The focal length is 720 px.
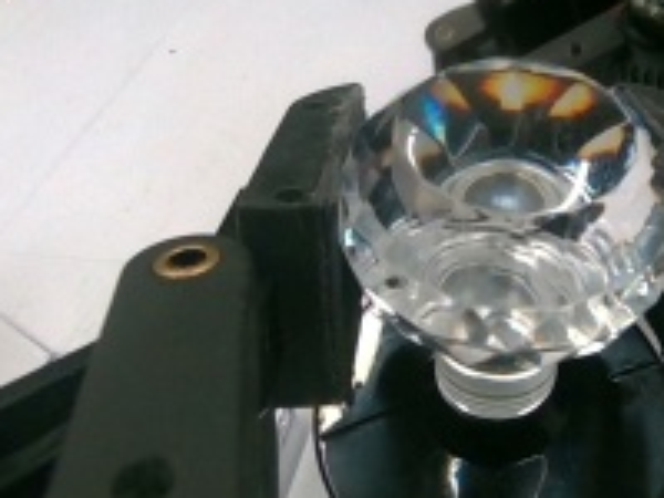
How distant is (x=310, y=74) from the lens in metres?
0.389

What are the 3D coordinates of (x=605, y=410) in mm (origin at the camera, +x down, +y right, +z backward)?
(23, 39, -99)

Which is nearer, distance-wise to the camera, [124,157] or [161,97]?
[124,157]

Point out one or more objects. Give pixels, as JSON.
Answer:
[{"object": "faceted crystal knob", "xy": [502, 207]}]

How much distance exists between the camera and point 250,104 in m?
0.380

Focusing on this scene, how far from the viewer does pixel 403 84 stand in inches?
14.50

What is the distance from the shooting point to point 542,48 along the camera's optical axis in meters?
0.163

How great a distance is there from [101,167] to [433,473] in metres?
0.301

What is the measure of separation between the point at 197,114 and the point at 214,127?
0.053 feet

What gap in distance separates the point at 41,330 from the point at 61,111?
0.148 meters

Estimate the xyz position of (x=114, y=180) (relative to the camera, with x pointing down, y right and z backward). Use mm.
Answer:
(-33, -100, -358)

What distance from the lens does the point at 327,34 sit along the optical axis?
0.411 metres

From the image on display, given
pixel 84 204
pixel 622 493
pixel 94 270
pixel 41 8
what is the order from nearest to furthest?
pixel 622 493, pixel 94 270, pixel 84 204, pixel 41 8

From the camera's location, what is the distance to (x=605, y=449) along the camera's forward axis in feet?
0.318

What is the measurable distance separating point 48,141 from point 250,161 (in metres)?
0.112

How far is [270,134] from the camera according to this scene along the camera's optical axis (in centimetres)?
35.9

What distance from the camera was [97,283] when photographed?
314 millimetres

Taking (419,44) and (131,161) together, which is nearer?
(131,161)
